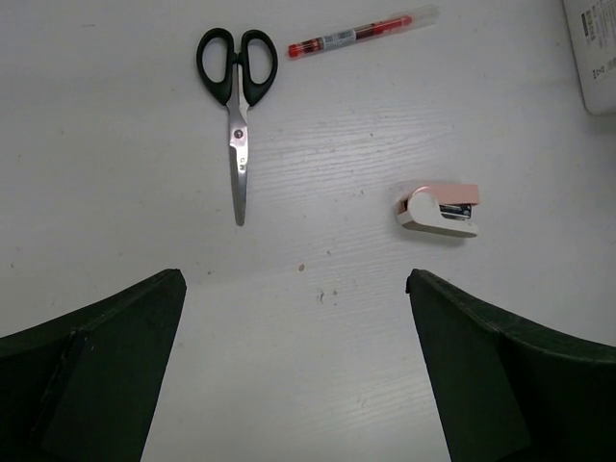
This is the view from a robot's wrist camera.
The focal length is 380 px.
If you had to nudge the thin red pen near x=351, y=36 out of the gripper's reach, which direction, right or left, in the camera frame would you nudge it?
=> Right
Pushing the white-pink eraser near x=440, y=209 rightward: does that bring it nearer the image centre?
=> No
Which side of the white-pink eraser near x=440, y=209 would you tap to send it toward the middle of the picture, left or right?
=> Right
